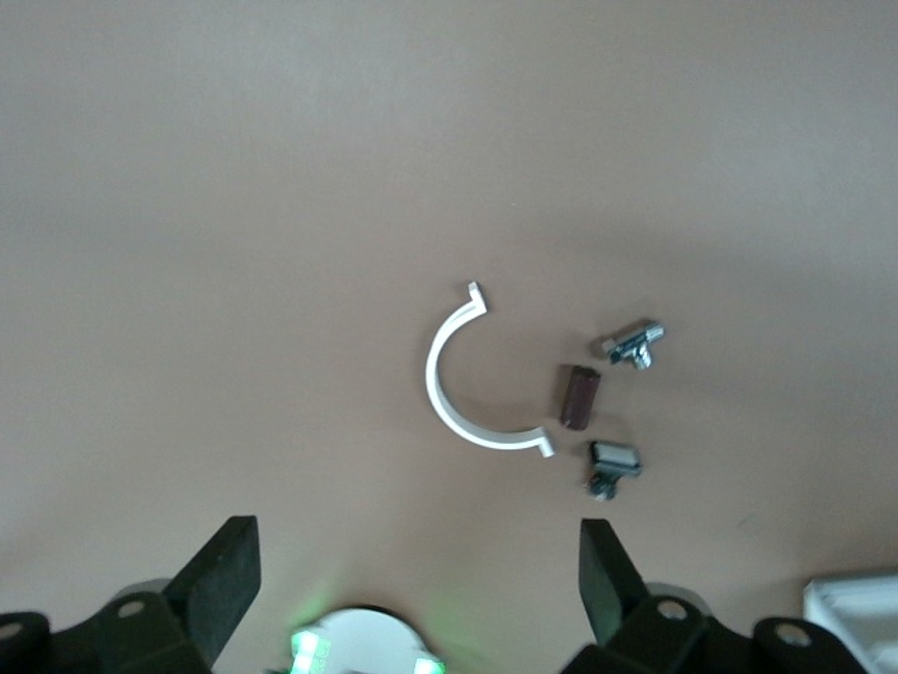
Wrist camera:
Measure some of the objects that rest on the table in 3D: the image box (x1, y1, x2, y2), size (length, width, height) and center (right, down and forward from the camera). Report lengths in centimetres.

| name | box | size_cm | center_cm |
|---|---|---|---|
| silver metal fitting | [602, 320, 665, 371] | [4.9, 4.7, 2.2] | [18.0, 0.3, 53.4] |
| dark brown cylinder | [560, 366, 601, 431] | [6.2, 2.8, 2.5] | [13.2, 6.0, 55.6] |
| silver metal fitting | [587, 441, 643, 500] | [6.4, 5.0, 3.1] | [17.5, 14.3, 57.9] |

